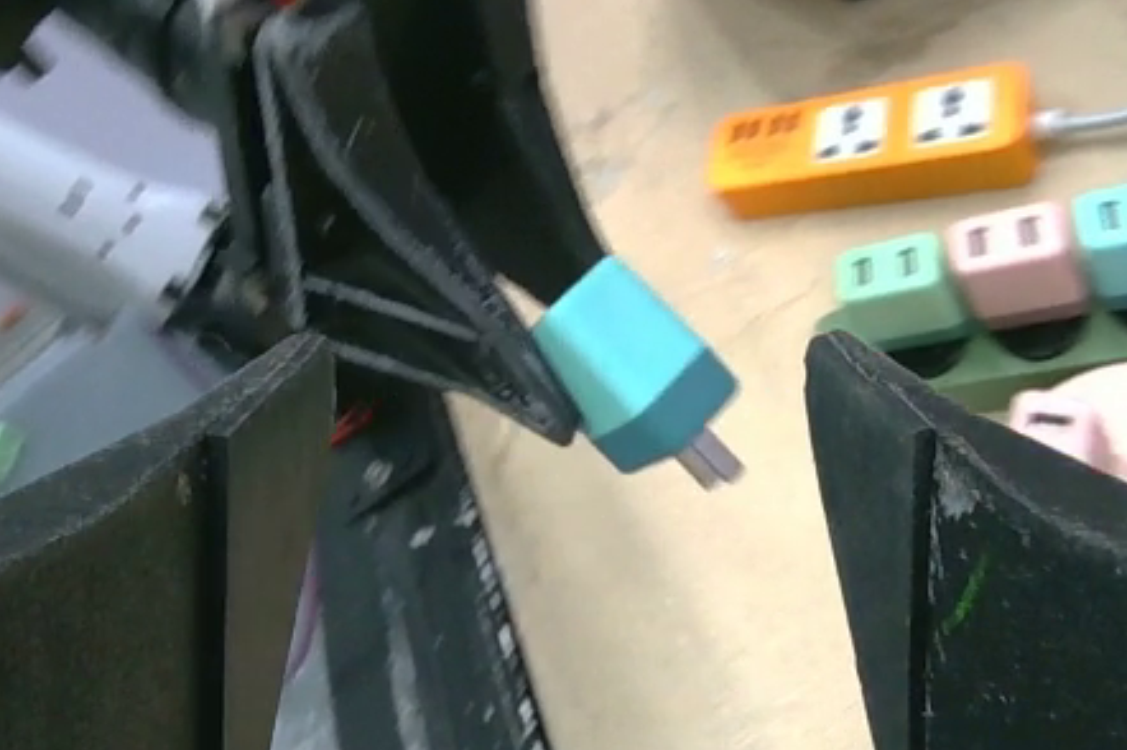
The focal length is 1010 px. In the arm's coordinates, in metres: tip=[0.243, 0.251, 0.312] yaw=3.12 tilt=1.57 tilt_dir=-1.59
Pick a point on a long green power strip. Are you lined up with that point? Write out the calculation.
Long green power strip: pixel (1097, 307)
Where the gripper would land if lowered straight down: (1041, 740)
Error right in the picture ≈ 0.066 m
Error up in the picture ≈ 0.137 m
Picture right, in the arm's axes = (cos(yaw), sin(yaw)) = (cos(3.12), sin(3.12)) = (-1.000, 0.022)
Picture up, in the arm's axes = (-sin(yaw), cos(yaw)) = (-0.022, -1.000)
Move = error right × picture right + error up × picture up = 0.066 × (-1.000, 0.022) + 0.137 × (-0.022, -1.000) = (-0.069, -0.136) m
Goal = tip + move = (0.243, 0.251) + (-0.069, -0.136) = (0.174, 0.115) m
Distance to move = √((-0.069)² + (-0.136)²) = 0.153 m
Lined up (within 0.02 m)? 0.153 ≥ 0.02, so no
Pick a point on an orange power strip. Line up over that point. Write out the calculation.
Orange power strip: pixel (880, 136)
Where the gripper would land if lowered straight down: (1041, 740)
Error right in the picture ≈ 0.005 m, after correcting for the viewing angle (in raw pixels, the point is left of the landing spot)
Error up in the picture ≈ 0.258 m
Picture right, in the arm's axes = (cos(yaw), sin(yaw)) = (cos(3.12), sin(3.12)) = (-1.000, 0.022)
Picture up, in the arm's axes = (-sin(yaw), cos(yaw)) = (-0.022, -1.000)
Move = error right × picture right + error up × picture up = 0.005 × (-1.000, 0.022) + 0.258 × (-0.022, -1.000) = (-0.011, -0.258) m
Goal = tip + move = (0.243, 0.251) + (-0.011, -0.258) = (0.232, -0.007) m
Distance to move = √((-0.011)² + (-0.258)²) = 0.258 m
Lined up already (within 0.02 m)? 0.258 ≥ 0.02, so no
